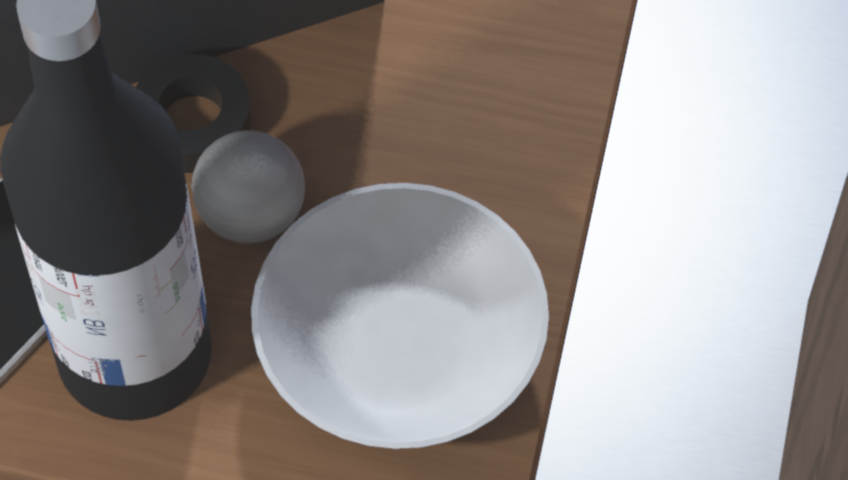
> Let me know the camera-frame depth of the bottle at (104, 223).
1.02 meters or so.
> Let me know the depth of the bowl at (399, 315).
1.21 meters or so.
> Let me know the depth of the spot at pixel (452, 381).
1.19 meters or so.
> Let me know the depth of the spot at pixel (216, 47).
1.28 meters or so.
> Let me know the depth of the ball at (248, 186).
1.19 meters or so.
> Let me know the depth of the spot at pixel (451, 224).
1.22 meters or so.
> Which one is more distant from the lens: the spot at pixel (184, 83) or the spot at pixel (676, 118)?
The spot at pixel (676, 118) is further away.
